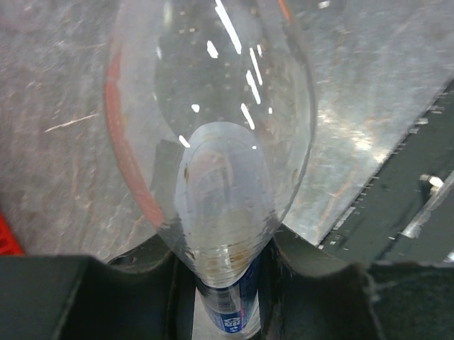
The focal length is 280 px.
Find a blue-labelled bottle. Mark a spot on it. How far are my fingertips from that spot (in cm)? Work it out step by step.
Where the fingertips would meet: pixel (227, 207), depth: about 14.9 cm
Blue-labelled bottle: pixel (211, 108), depth: about 30.3 cm
Forward = object depth - fingertip depth = 30.3 - 14.9 = 15.4 cm
Right of the fingertips: about -1.9 cm
Down from the fingertips: about -8.8 cm
Straight-line distance = sqrt(forward^2 + right^2 + down^2) = sqrt(15.4^2 + (-1.9)^2 + (-8.8)^2) = 17.8 cm
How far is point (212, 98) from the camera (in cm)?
30.2
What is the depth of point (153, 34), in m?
0.303
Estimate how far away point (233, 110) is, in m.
0.300
